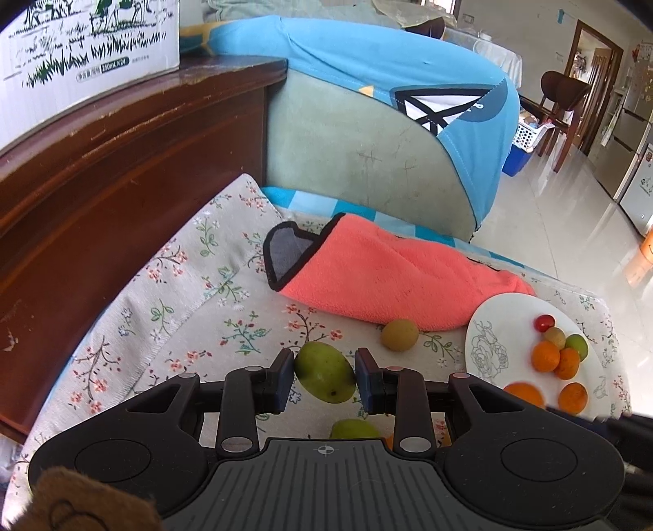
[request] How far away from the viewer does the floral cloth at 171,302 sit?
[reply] approx. 24.3 cm
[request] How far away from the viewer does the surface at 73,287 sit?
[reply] approx. 17.1 cm
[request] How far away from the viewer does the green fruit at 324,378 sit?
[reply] approx. 13.5 cm
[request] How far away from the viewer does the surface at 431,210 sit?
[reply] approx. 38.2 cm
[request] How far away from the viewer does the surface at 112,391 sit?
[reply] approx. 17.9 cm
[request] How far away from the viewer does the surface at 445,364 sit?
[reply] approx. 24.7 cm
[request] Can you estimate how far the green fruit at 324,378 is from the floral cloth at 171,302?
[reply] approx. 17.5 cm
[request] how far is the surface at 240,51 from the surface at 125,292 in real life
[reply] approx. 34.0 cm
